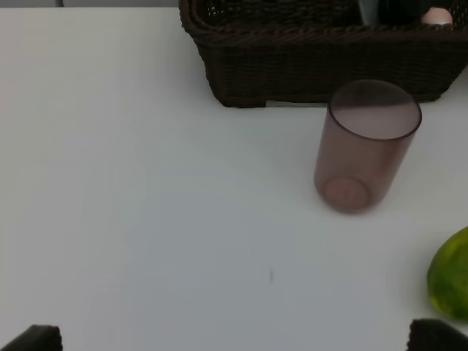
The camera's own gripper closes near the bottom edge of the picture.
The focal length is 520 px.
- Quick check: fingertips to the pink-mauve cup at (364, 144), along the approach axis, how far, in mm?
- 257 mm
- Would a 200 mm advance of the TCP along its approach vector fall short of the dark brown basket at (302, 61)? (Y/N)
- Y
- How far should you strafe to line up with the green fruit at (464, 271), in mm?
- right 157 mm
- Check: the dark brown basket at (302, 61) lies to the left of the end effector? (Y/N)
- N
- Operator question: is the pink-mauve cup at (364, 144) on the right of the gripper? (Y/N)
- Y
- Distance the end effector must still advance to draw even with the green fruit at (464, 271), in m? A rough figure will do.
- 0.20 m
